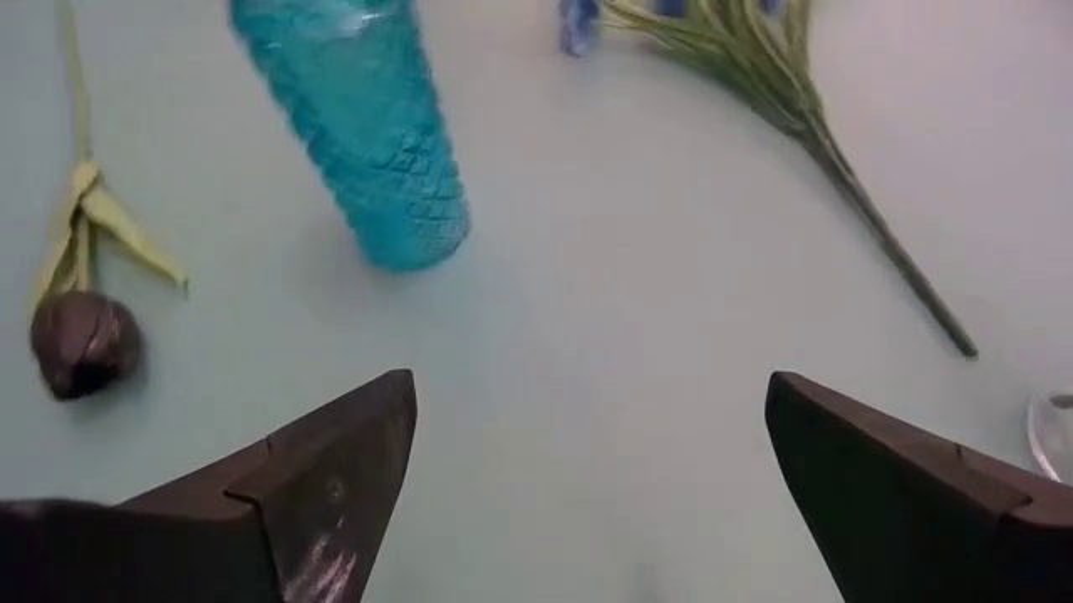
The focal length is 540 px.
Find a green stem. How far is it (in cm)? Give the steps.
Location: (822, 148)
Edges: (811, 129), (964, 355)
Span in pixels = sqrt((964 - 811)**2 + (355 - 129)**2) = 273 px
Actual span ~ 12.6 cm
Depth = focal length * actual span / span in pixels = 540 * 12.6 / 273 = 24.9 cm
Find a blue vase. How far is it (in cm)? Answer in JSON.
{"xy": [337, 52], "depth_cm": 15.9}
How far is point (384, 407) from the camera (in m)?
0.089
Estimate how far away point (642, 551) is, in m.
0.186
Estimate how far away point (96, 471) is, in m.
0.211
